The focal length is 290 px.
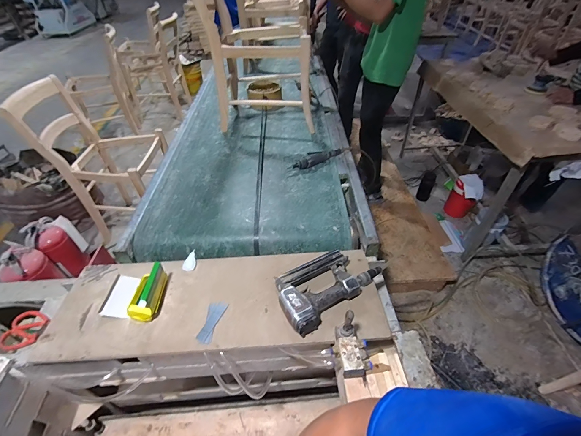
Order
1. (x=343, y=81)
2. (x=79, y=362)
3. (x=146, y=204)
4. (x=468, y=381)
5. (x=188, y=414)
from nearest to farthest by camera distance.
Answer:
(x=79, y=362) → (x=188, y=414) → (x=146, y=204) → (x=468, y=381) → (x=343, y=81)

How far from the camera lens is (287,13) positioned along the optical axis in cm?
215.8

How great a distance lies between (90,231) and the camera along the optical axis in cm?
201.2

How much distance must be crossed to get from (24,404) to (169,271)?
444 millimetres

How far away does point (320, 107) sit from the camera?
1.870m

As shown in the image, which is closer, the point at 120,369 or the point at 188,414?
the point at 120,369

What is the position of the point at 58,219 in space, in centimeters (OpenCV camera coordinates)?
(-108.6, 0.9, 135.5)

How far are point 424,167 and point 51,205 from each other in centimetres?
279.9

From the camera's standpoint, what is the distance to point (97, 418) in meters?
0.915

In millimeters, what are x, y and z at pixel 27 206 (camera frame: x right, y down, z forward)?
(-1620, -69, 1777)

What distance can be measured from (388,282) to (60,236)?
1671mm

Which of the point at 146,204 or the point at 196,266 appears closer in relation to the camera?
the point at 196,266

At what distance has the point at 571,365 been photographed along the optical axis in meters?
1.359

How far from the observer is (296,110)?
6.035ft

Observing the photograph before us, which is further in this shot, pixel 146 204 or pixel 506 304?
pixel 506 304

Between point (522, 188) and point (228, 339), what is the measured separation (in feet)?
7.775

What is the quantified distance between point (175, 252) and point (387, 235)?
51.42 inches

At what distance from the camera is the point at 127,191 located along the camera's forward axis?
2.153 m

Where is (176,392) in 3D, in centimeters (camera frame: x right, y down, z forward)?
(-38.1, 58.2, 96.2)

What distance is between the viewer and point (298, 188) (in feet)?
4.120

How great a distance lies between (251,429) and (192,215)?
75.3 cm

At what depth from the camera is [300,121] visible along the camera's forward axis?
170.8cm

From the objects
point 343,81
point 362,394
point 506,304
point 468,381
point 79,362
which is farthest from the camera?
point 343,81
